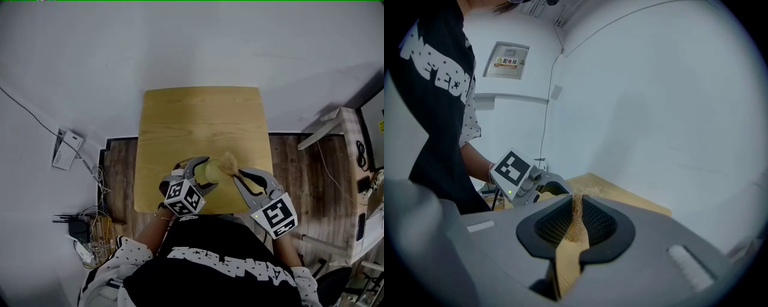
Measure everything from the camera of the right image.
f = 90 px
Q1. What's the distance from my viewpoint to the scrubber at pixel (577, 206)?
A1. 107 mm

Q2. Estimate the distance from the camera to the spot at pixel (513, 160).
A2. 155 mm

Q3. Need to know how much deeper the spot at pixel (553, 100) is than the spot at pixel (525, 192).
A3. 902 mm

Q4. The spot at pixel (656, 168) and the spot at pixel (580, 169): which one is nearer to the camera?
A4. The spot at pixel (656, 168)

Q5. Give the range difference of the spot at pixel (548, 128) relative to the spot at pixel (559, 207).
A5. 1079 mm

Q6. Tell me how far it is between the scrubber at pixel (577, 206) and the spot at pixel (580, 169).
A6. 714 mm

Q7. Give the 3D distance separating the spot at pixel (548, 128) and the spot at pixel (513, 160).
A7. 1090 mm

